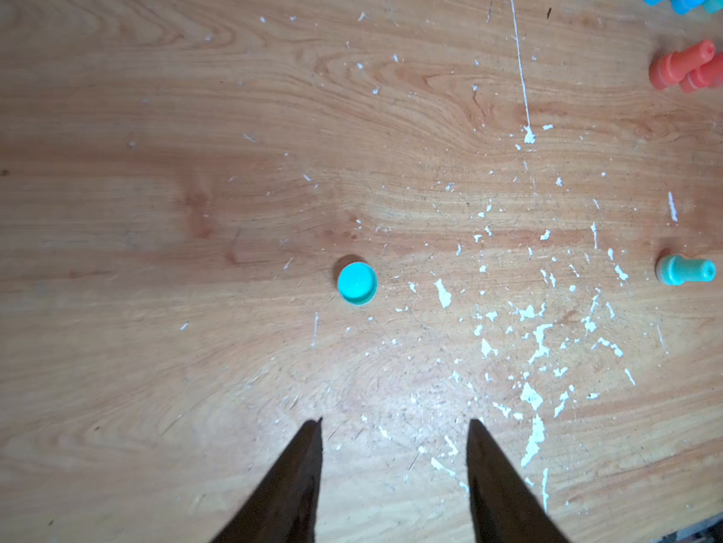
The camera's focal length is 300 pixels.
### What's the range from the camera to pixel <335, 233> (centimetres)? A rough figure will do. Just the number.
20

### What's the range from the camera to pixel <554, 418> (centimetres)? A rough figure will do. Just the number.
24

### What's the range from the camera to pixel <475, 217> (centimetres)? A rough figure will do. Just the number.
22

### What's the range from the camera to pixel <375, 416> (centimetres)? A rough figure will do. Just the number.
21

### What's the range from the camera to pixel <95, 337> (centimetres)? A rough figure will do. Just the number.
18

### What's the range from the camera to pixel <137, 113> (centimetres)? A rough figure will do. Just the number.
18

### I want to know how far pixel <300, 130> is from the camera. (in centimetres) A rough figure will do. Just the number.
20

### Any idea how far pixel <335, 233> is from pixel <300, 130> (centimetres)? A rough figure will do. Just the number.
7

